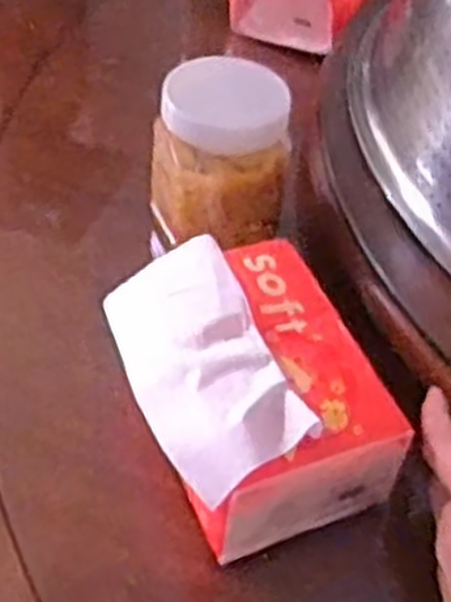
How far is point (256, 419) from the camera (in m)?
0.410
